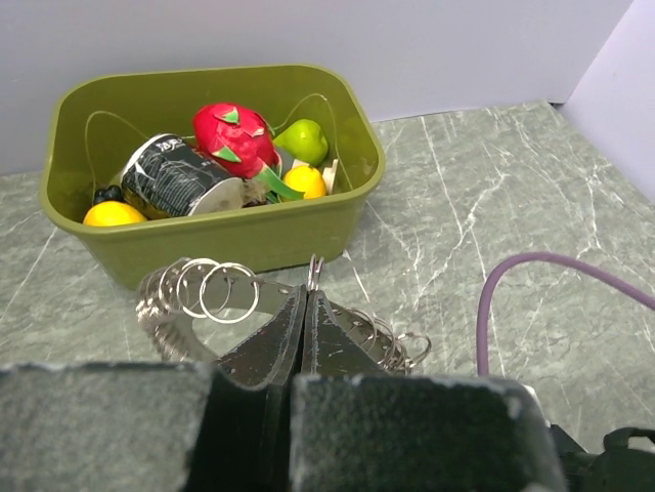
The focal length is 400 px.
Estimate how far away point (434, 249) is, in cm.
62.8
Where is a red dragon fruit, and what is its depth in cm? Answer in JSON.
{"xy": [230, 132], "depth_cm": 50.4}
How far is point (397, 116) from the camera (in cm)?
81.9
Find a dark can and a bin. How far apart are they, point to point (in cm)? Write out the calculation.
Dark can: pixel (169, 179), depth ≈ 43.9 cm
Bin: pixel (264, 238), depth ≈ 48.0 cm
Gap across the image ≈ 11.7 cm
Depth gap = 48.0 − 43.9 = 4.1 cm
Straight-line distance = √(gap across the image² + depth gap²) = √(11.7² + 4.1²) = 12.4 cm
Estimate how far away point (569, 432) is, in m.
0.481
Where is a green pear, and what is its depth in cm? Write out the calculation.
Pixel: (303, 138)
Opposite edges: (288, 128), (326, 154)
Size in the image = √((326 − 288)² + (154 − 128)²) = 46 px
Real size ≈ 7.2 cm
Distance = focal length × real size ÷ size in the image = 400 × 7.2 ÷ 46 = 62.6 cm
